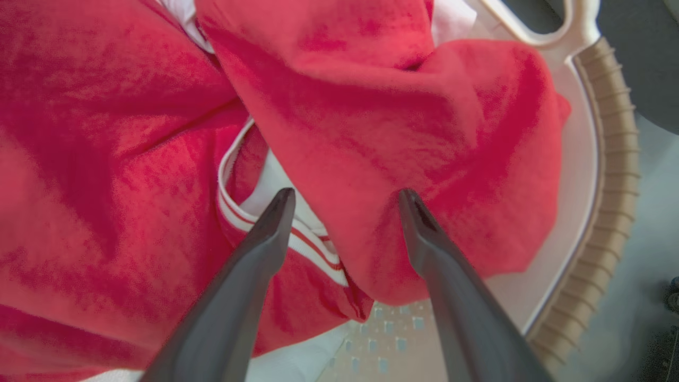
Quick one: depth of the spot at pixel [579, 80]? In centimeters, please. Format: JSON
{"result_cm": 9.8}
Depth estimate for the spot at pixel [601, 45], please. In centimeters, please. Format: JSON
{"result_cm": 8.8}
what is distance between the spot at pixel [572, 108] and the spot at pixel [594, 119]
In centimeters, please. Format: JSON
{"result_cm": 1.1}
